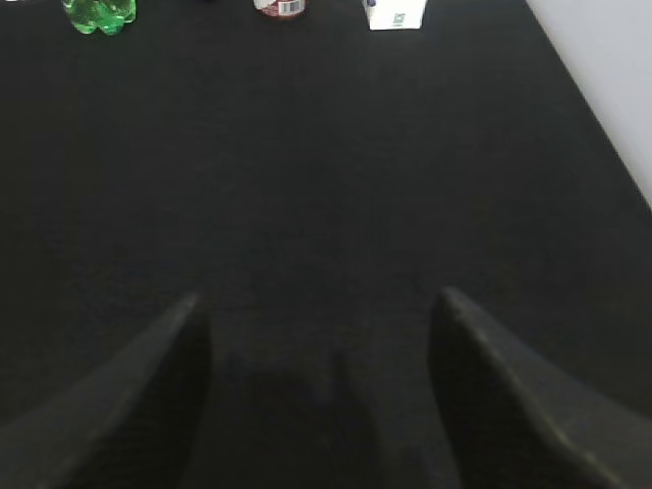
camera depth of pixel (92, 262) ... 29.1 cm
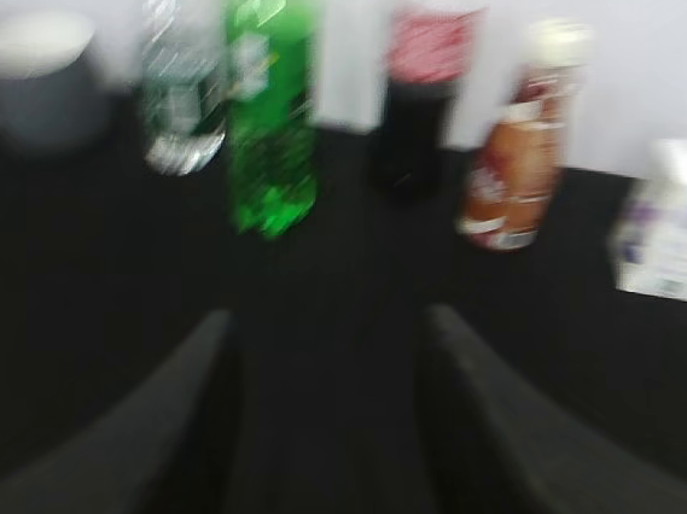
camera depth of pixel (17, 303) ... 32.3 cm
